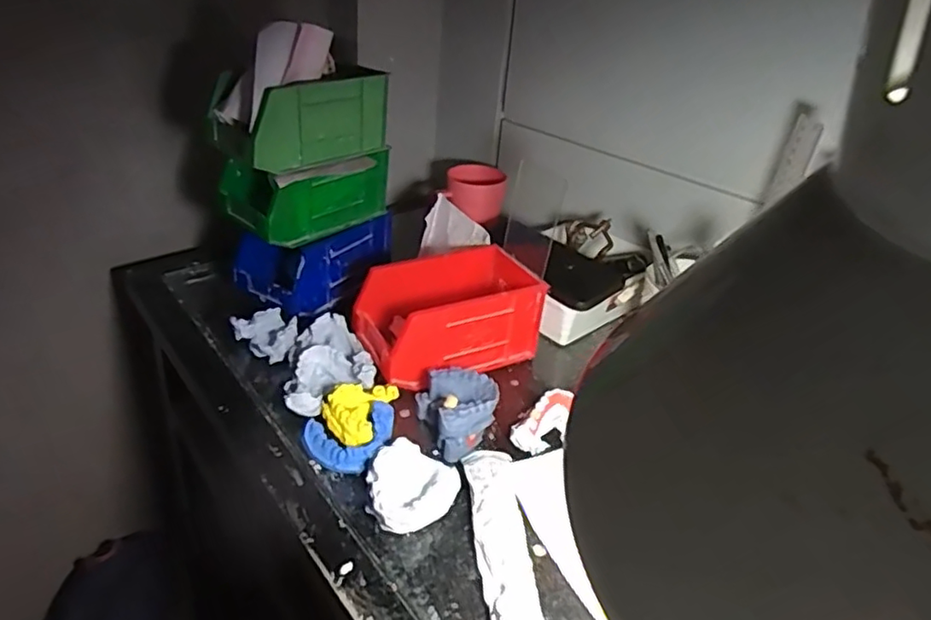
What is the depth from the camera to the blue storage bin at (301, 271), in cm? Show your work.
Opposite edges: (232, 279), (389, 258)
Real size parallel to the image plane: about 18.5 cm
Apparent size = sqrt((389 - 232)^2 + (279 - 258)^2) = 158 px
Focal length: about 610 px
Distance from the camera = focal length * real size / apparent size = 610 * 18.5 / 158 = 71.4 cm
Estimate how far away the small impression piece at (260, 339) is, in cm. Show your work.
Opposite edges: (233, 334), (298, 334)
Real size parallel to the image plane: about 6.7 cm
Apparent size = 298 - 233 = 65 px
Distance from the camera = focal length * real size / apparent size = 610 * 6.7 / 65 = 62.9 cm
